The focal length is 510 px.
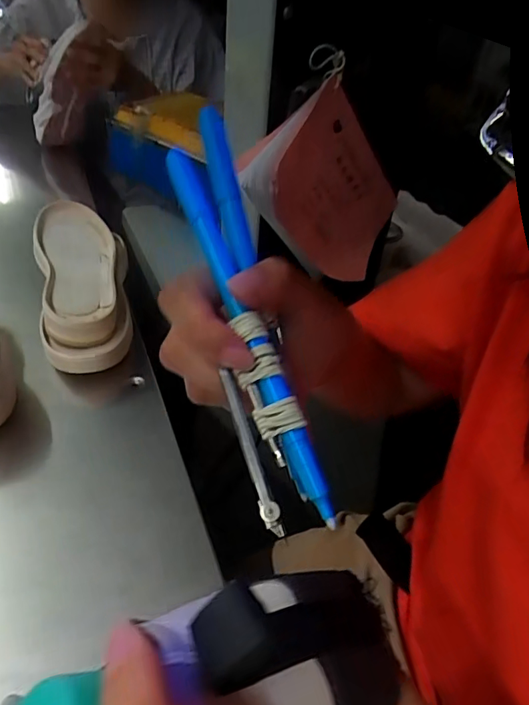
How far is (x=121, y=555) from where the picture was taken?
1.247ft

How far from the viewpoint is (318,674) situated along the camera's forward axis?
0.472ft

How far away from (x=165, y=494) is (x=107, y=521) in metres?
0.049

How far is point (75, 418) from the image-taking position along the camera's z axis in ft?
1.618

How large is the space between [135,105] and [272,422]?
2.496 feet

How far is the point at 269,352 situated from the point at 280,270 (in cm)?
3.4

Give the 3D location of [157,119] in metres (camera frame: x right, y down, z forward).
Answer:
(-0.165, -0.361, 0.787)

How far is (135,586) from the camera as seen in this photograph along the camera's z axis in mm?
362

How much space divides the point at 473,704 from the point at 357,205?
1.425 ft

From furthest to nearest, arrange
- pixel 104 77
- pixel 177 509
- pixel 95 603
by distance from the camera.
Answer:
1. pixel 104 77
2. pixel 177 509
3. pixel 95 603

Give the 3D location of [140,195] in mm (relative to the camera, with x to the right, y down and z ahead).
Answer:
(-279, -353, 1146)

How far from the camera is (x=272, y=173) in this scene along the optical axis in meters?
0.435

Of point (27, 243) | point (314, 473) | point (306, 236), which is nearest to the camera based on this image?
point (314, 473)

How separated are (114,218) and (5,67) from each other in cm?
38.3

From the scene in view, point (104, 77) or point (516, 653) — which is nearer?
point (516, 653)

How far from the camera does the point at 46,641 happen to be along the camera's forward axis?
337 millimetres

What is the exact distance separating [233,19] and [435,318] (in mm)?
376

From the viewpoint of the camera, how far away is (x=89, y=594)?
35.9 centimetres

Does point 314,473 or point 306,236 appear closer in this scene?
point 314,473

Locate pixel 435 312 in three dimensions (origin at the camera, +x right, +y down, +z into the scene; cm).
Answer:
(11.6, -2.7, 34.4)

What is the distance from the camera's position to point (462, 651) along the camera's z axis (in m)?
0.338

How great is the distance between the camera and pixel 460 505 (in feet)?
1.095

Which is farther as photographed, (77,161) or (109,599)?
(77,161)
